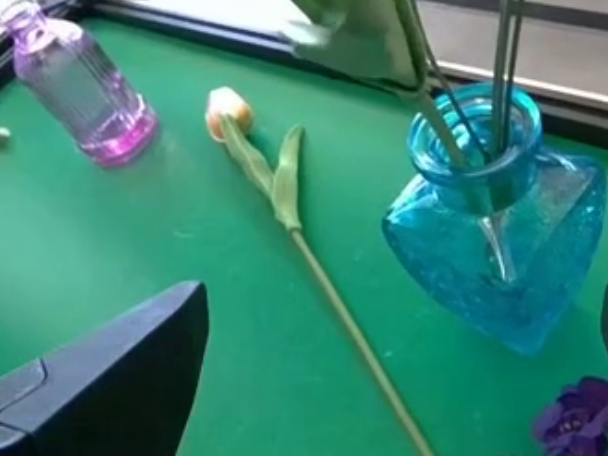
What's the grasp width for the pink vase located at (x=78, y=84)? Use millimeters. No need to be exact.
60 mm
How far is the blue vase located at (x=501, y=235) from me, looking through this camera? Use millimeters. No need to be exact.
210 mm
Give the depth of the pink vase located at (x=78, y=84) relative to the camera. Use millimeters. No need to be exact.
429 mm
